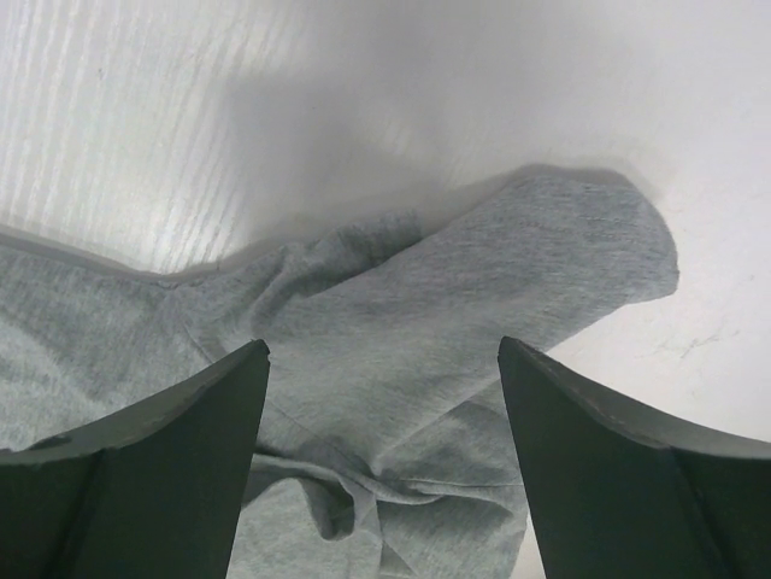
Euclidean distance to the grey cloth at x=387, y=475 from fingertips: 10.0 cm
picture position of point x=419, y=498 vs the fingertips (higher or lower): lower
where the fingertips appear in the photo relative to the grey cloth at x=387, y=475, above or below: above
